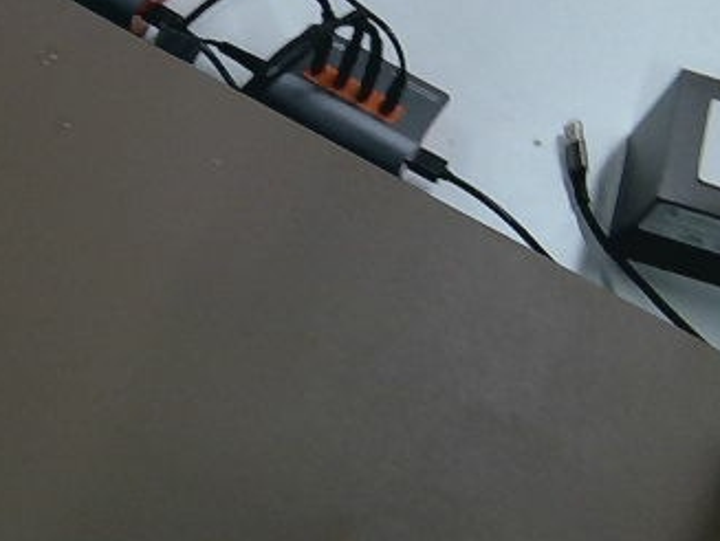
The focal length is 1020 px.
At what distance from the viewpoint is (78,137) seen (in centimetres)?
43.8

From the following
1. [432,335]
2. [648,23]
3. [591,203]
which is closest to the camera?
[432,335]

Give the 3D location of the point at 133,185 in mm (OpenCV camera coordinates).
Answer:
(-98, -37, 433)

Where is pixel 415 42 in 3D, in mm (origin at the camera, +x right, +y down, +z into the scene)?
(32, -135, 605)

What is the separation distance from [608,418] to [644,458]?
0.020m

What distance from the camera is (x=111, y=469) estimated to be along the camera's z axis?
1.272ft

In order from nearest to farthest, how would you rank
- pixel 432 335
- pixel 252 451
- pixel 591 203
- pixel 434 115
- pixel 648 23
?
pixel 252 451
pixel 432 335
pixel 434 115
pixel 591 203
pixel 648 23

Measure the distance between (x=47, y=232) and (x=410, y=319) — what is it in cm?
15.7

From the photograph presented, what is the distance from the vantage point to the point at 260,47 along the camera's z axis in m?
0.588

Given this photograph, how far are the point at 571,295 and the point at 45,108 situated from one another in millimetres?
243

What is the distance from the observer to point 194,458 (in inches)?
15.53

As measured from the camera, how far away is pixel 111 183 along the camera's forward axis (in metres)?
0.432

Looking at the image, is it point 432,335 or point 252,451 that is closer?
point 252,451

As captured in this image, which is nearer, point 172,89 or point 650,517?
point 650,517

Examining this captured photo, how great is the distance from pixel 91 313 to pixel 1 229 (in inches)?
2.14

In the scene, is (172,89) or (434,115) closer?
(172,89)

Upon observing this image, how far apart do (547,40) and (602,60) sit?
0.034m

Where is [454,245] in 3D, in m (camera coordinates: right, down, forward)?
(0.040, -0.011, 0.446)

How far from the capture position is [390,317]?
0.429 m

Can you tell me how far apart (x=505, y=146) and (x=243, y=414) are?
0.256m

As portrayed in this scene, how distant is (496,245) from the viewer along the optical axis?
0.449m

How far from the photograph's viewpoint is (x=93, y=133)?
439 mm

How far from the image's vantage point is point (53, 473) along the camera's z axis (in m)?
0.383
